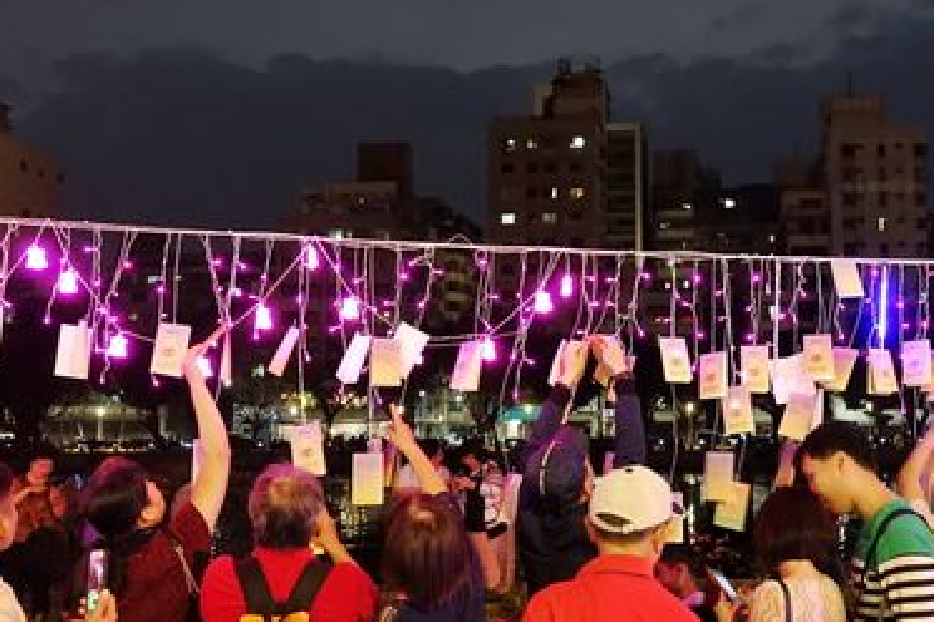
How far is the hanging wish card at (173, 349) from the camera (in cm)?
607.8
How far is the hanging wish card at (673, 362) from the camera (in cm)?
755.1
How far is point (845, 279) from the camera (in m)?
7.191
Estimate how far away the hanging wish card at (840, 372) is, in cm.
751.6
